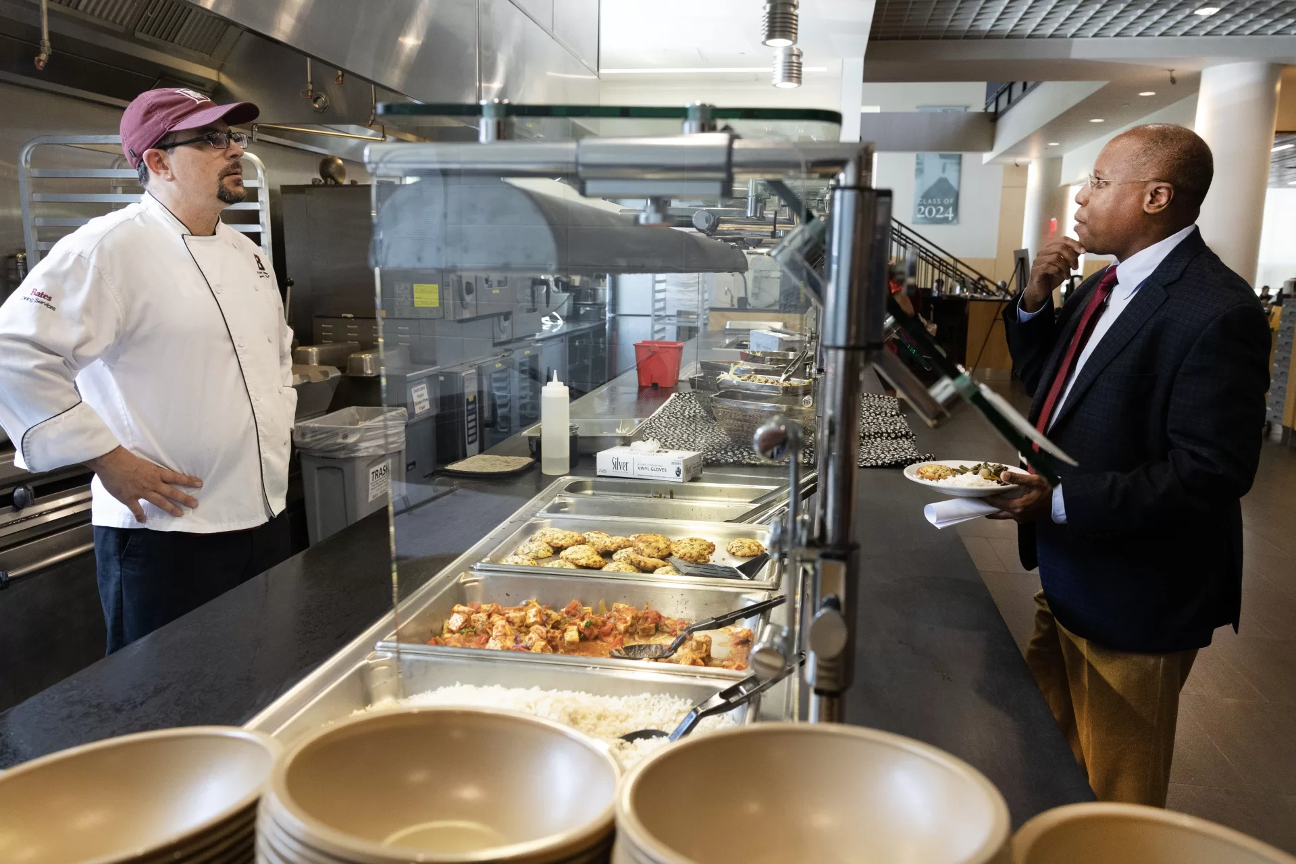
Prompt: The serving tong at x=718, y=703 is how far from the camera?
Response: 1.178 meters.

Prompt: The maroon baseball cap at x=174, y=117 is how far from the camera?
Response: 2.044 meters.

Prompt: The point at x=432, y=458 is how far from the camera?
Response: 1.501 meters.

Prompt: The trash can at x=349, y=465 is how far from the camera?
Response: 3.107 meters.

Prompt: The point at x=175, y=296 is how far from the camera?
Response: 2.051 meters.

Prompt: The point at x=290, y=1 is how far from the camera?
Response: 2.119 meters.

